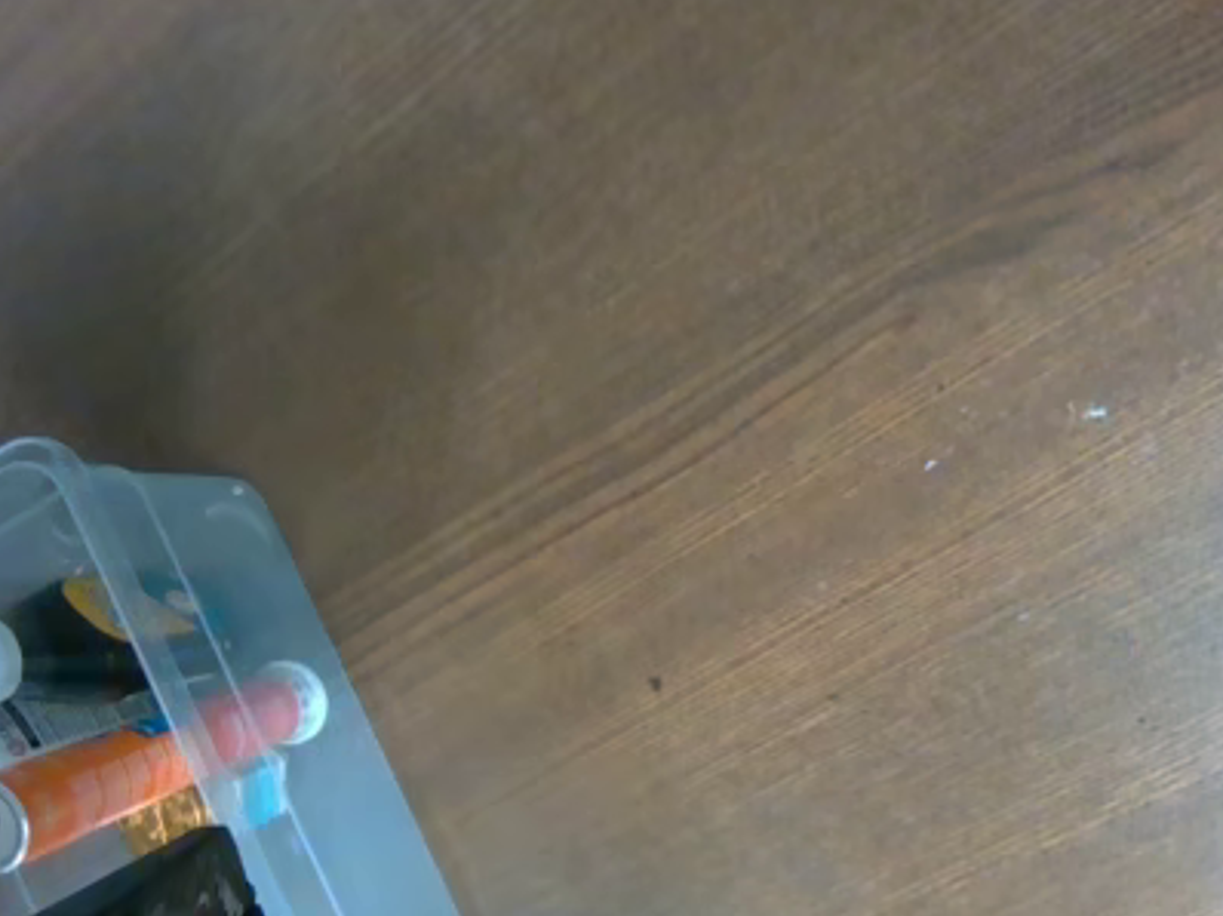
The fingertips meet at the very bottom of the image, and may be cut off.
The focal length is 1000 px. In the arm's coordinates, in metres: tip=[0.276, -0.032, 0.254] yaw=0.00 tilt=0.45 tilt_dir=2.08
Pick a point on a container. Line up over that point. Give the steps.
Container: at (35, 521)
Spot straight below the gripper: (898, 589)
Offset right in the picture ≈ -0.295 m
Offset up in the picture ≈ 0.022 m
Picture right, in the arm's axes = (cos(yaw), sin(yaw)) = (cos(0.00), sin(0.00)) = (1.000, 0.000)
Picture up, in the arm's axes = (-sin(yaw), cos(yaw)) = (0.000, 1.000)
Move = offset right * picture right + offset up * picture up = -0.295 * (1.000, 0.000) + 0.022 * (0.000, 1.000) = (-0.295, 0.022) m
New position = tip + move = (0.276, -0.032) + (-0.295, 0.022) = (-0.019, -0.010) m
Length of the move = sqrt((-0.295)^2 + 0.022^2) = 0.296 m
Already lined up (within 0.02 m)? 0.296 >= 0.02, so no
